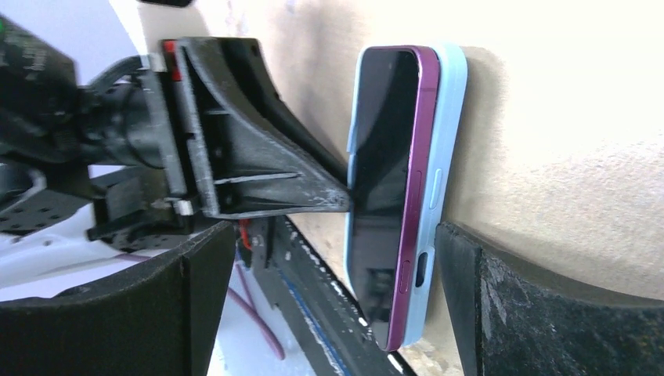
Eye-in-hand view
Checking: how far is the spot at column 506, row 347 from my camera right now? A rough figure will do. ~87 millimetres
Tell me if the spot at column 220, row 177 is beyond 84 millimetres from the camera. yes
Which sits closer to the camera, the spot at column 400, row 241 or the spot at column 275, row 186, in this frame? the spot at column 400, row 241
distance camera the spot at column 358, row 131
A rough figure will do. ~178 millimetres
Which is nearer to us in this shot, the spot at column 214, row 154 or the spot at column 561, row 246? the spot at column 561, row 246
